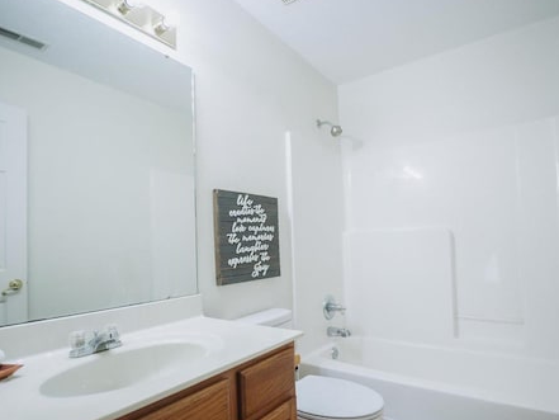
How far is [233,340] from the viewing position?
0.98 meters

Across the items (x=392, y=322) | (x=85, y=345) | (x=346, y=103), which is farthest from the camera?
(x=346, y=103)

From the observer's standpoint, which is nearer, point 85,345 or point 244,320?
point 85,345

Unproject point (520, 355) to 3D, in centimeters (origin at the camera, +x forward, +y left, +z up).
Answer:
(179, -153, -92)

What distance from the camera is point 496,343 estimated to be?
73.9 inches

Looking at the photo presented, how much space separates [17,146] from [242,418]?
1.02m

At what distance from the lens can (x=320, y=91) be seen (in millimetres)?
2540

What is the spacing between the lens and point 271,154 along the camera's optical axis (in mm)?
1972

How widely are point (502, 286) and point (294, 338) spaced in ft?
5.56

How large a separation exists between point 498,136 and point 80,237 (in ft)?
7.89

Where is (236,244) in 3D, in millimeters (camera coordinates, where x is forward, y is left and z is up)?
(1629, 216, -185)

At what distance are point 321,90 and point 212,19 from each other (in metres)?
1.08

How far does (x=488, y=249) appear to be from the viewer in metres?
1.99

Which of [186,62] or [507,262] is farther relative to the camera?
[507,262]

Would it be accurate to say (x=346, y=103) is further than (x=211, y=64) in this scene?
Yes

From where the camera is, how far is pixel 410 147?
7.81 ft

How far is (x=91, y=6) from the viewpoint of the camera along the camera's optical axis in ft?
4.13

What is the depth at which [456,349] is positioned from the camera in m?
1.98

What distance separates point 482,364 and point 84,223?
236 centimetres

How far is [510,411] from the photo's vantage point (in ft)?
4.18

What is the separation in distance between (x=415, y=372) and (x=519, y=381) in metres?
0.63

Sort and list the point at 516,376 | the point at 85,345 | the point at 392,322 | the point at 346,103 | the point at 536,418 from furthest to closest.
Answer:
the point at 346,103
the point at 392,322
the point at 516,376
the point at 536,418
the point at 85,345

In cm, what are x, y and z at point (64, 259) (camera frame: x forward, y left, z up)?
(105, 69, -17)
